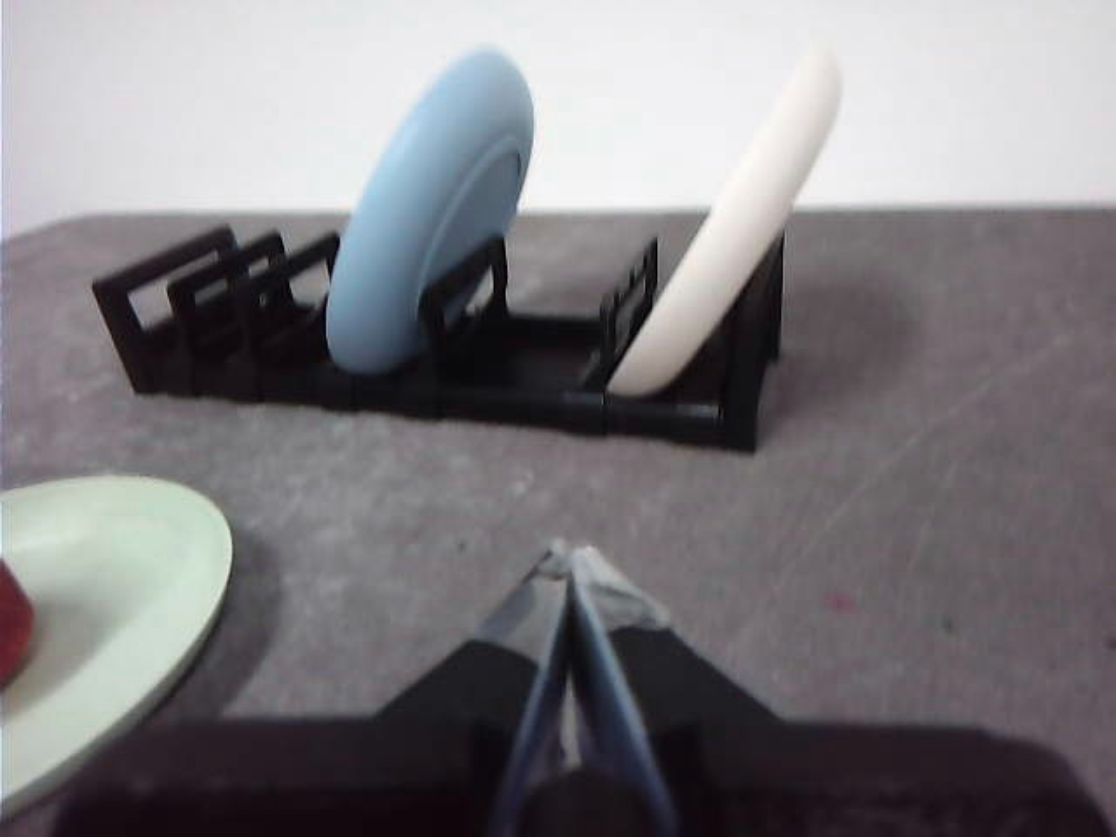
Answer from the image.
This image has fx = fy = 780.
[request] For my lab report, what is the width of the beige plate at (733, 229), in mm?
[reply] 30 mm
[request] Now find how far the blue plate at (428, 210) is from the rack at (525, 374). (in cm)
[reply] 14.2 cm
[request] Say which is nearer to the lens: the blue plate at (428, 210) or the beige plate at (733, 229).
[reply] The beige plate
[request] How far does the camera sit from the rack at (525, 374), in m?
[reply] 0.484 m
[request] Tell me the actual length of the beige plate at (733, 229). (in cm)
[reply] 16.5 cm
